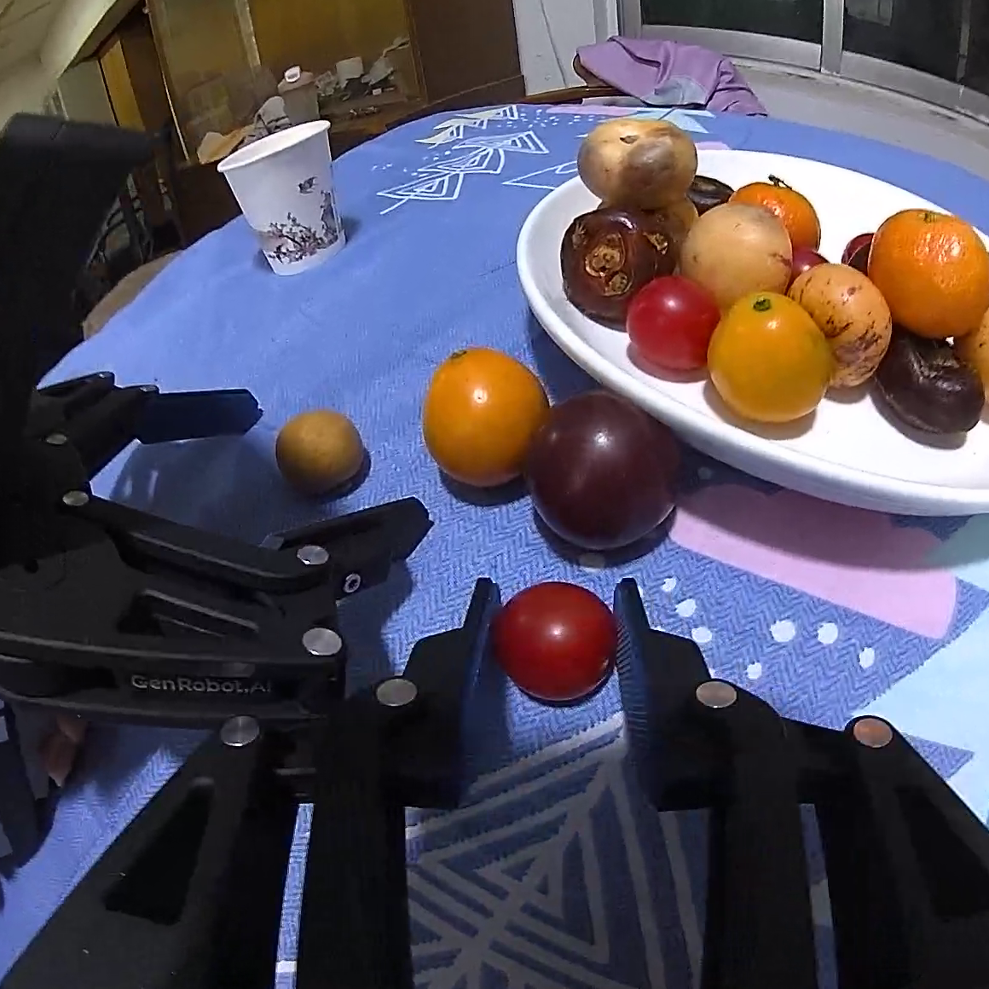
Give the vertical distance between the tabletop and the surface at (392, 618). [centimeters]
0.0 cm
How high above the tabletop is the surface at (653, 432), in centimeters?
3.4 cm
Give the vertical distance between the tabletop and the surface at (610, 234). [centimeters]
4.4 cm
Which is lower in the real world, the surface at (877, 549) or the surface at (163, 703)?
the surface at (877, 549)
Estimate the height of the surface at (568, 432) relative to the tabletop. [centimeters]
3.5 cm
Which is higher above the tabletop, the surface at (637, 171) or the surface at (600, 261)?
the surface at (637, 171)
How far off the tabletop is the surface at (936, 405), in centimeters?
2.6 cm
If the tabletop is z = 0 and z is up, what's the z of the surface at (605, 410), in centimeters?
3.7 cm
